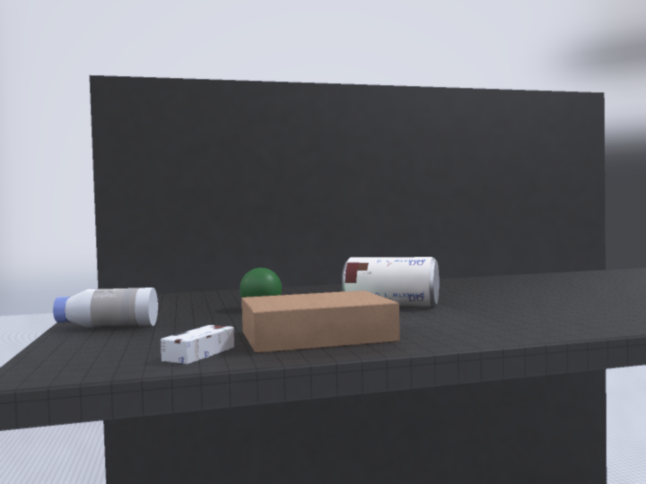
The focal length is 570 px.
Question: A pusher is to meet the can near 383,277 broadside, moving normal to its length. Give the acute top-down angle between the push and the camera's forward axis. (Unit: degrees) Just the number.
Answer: 18

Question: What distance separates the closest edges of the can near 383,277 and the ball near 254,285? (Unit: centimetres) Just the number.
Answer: 8.2

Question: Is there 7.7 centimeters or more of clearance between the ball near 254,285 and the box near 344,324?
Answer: Yes

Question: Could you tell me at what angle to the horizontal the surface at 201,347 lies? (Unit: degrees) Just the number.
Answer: 90

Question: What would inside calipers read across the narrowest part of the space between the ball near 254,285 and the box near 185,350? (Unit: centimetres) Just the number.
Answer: 19.3

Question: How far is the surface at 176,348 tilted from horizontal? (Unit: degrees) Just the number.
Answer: 90

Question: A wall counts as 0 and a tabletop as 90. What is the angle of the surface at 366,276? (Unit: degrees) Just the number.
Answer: 18

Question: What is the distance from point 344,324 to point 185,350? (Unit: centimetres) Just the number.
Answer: 14.9

